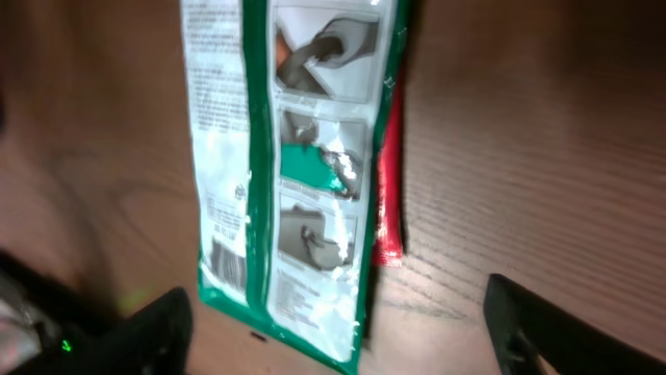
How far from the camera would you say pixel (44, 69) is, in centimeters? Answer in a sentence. Along the camera's viewing axis, pixel (44, 69) is 27.8 cm out.
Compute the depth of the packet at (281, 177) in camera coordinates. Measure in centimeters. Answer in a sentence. The z-distance from the camera to the packet at (281, 177) is 18.6 cm.
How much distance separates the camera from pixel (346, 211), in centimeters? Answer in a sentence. From the viewpoint of this photo, pixel (346, 211) is 17.2 cm away.
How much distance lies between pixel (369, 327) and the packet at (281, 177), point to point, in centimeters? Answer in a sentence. The 3D distance between pixel (369, 327) and the packet at (281, 177) comes to 11.1 cm.
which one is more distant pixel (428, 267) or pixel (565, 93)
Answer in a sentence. Comparing pixel (428, 267) with pixel (565, 93), the object at greater depth is pixel (428, 267).
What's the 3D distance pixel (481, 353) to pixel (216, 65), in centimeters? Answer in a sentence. A string stretched from pixel (481, 353) to pixel (216, 65) would measure 22.0 cm.
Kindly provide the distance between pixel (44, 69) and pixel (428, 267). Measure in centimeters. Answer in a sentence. In the real scene, pixel (44, 69) and pixel (428, 267) are separated by 33.7 cm, point to point.
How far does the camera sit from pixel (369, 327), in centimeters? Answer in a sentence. The distance between the camera and pixel (369, 327) comes out to 21.4 cm.
